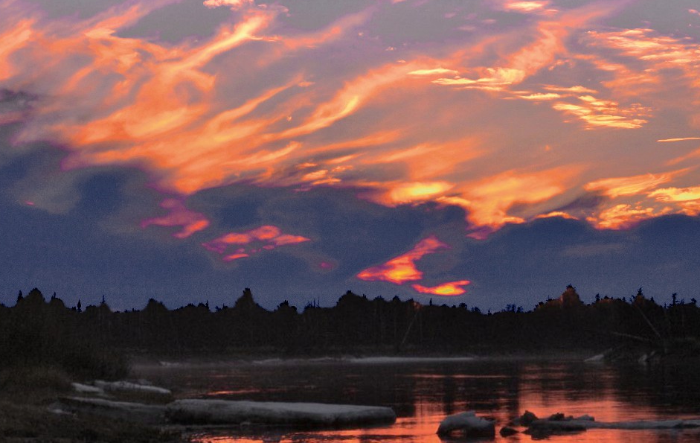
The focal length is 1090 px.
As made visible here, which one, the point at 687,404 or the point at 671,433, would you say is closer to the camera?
the point at 671,433

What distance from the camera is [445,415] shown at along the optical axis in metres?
57.0

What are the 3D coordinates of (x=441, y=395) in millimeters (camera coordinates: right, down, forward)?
(6471, 12239, 76815)

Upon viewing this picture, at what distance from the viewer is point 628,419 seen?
49449 mm

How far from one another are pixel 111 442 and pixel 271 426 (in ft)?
48.7

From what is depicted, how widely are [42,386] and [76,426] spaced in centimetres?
1807

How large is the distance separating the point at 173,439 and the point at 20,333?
31567mm

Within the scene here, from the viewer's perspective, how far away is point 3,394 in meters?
47.1

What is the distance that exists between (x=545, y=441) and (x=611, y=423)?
21.2ft

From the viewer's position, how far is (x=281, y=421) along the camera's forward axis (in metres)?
51.0

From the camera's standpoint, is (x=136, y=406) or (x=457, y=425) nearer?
(x=457, y=425)

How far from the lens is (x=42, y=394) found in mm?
50227

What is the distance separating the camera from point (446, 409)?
6092 centimetres

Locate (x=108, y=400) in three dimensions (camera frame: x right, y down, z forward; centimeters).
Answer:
(-1167, 870, 5427)

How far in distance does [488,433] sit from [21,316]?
128ft

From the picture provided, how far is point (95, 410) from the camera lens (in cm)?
4917

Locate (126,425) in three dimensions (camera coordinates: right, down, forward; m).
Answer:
(-8.56, 7.84, 42.98)

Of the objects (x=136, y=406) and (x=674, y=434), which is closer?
(x=674, y=434)

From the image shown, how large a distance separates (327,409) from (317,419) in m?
1.15

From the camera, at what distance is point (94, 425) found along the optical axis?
39.9 m

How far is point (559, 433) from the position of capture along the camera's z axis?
43642 millimetres
